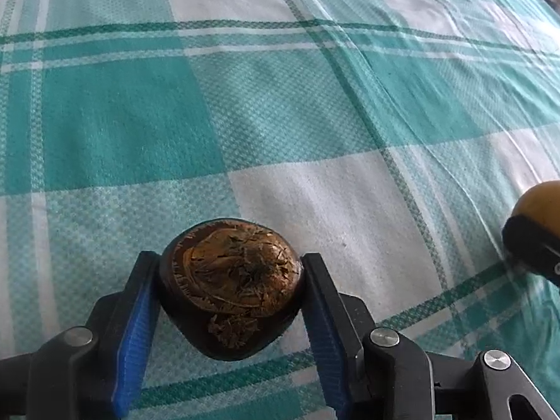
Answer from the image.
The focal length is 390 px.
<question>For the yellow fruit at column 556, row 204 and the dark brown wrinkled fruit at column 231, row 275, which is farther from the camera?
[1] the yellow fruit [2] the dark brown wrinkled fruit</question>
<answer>[1] the yellow fruit</answer>
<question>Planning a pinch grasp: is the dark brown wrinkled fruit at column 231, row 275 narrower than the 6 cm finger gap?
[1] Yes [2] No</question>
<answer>[1] Yes</answer>
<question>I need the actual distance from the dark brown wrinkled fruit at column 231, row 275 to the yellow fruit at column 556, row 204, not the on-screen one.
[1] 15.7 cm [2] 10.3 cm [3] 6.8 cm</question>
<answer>[1] 15.7 cm</answer>
